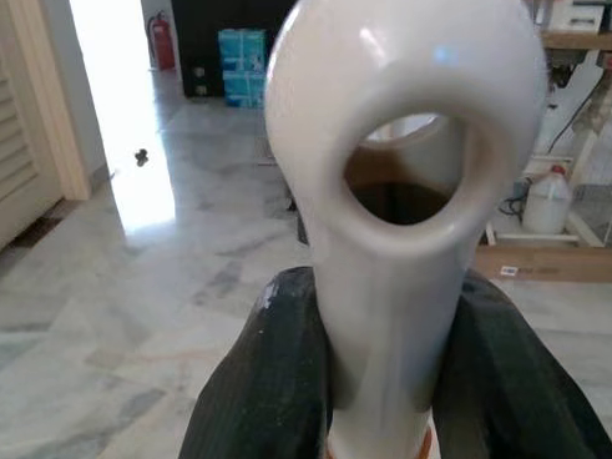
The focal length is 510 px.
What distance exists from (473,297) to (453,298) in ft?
0.041

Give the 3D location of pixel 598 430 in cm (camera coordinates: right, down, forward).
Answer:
(3.7, 2.5, 6.0)

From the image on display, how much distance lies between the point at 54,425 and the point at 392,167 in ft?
4.076

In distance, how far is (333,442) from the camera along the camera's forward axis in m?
0.096

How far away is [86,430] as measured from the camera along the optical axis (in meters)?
1.084

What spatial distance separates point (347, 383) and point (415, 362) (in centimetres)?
1.2

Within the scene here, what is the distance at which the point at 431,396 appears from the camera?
0.085 m

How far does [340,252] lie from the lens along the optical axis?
0.064 m

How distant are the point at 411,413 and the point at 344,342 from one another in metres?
0.022

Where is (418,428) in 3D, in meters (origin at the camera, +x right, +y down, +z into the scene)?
(0.021, 0.036, 0.090)

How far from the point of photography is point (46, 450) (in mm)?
1043

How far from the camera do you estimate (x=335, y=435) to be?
9.4 cm

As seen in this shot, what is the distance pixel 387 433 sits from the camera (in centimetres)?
8.8

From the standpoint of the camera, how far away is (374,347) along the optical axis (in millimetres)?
72

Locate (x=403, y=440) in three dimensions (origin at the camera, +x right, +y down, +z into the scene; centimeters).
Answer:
(1.8, 3.9, 9.1)

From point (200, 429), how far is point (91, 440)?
116.4 centimetres

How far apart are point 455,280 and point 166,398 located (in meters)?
1.203

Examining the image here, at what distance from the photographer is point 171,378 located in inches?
47.70
